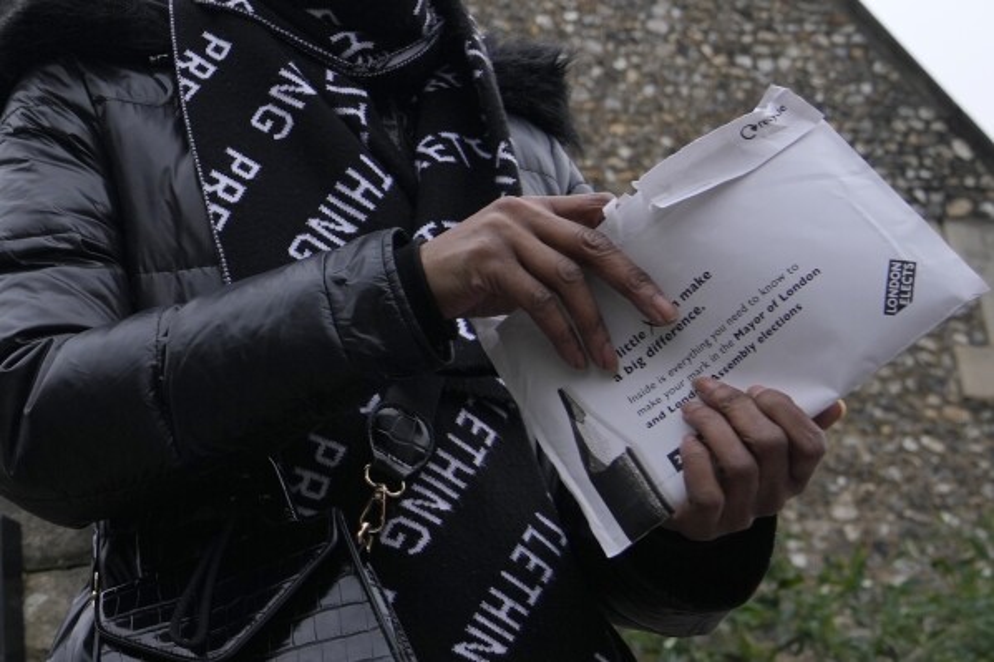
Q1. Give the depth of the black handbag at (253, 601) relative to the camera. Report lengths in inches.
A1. 46.9 in

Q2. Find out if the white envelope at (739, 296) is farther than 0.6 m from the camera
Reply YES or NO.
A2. YES

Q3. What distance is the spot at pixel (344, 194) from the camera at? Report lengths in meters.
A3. 1.355 m

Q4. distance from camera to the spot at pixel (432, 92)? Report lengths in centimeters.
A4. 145.9 cm

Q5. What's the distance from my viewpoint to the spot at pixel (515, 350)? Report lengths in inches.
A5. 49.9 in

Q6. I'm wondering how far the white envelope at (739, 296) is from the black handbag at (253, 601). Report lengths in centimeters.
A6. 34.3 cm

